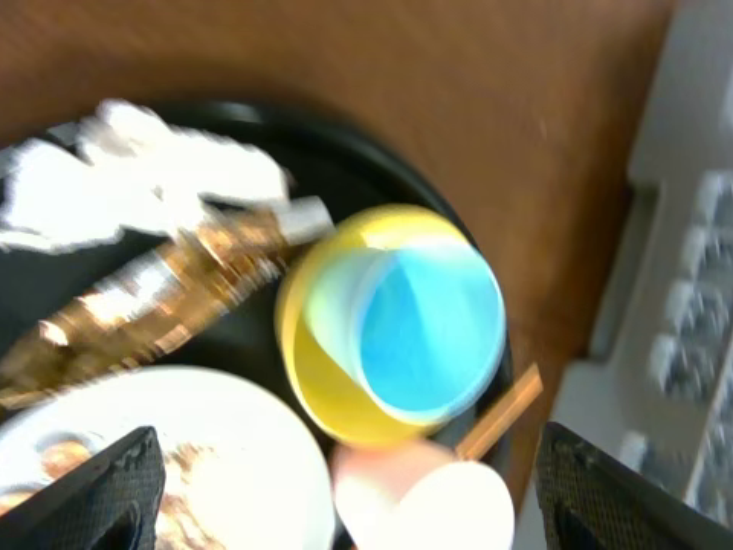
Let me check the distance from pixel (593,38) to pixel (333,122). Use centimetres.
24.2 cm
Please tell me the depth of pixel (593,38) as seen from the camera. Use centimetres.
37.5 cm
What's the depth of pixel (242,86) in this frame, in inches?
9.8 in
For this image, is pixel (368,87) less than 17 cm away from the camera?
no
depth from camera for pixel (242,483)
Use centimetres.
26.1 cm
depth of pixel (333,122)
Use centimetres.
25.7 cm
